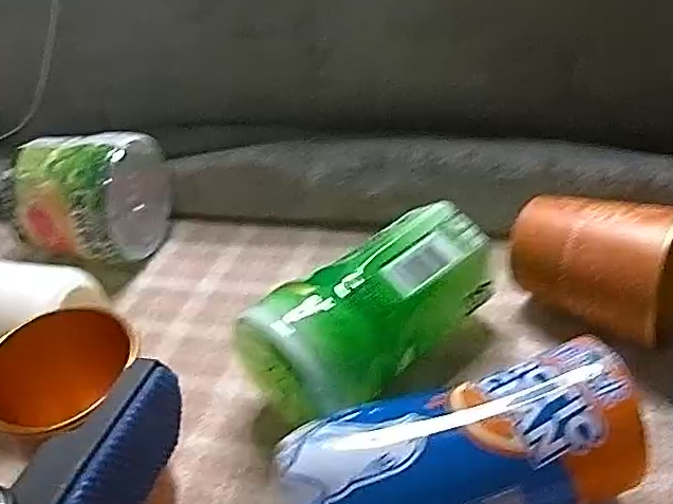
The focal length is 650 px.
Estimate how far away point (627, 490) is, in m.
0.22
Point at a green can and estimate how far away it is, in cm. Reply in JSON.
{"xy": [93, 198], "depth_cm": 35.7}
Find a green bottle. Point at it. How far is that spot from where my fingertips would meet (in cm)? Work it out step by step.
Where the fingertips would meet: at (429, 371), depth ≈ 12.9 cm
Green bottle: at (322, 346), depth ≈ 25.6 cm
Forward = object depth - fingertip depth = 25.6 - 12.9 = 12.7 cm
Right of the fingertips ≈ -4.2 cm
Down from the fingertips ≈ 2.6 cm
Straight-line distance = √(forward² + right² + down²) = √(12.7² + (-4.2)² + 2.6²) = 13.6 cm
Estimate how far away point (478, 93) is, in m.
0.41
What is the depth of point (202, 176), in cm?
43.3
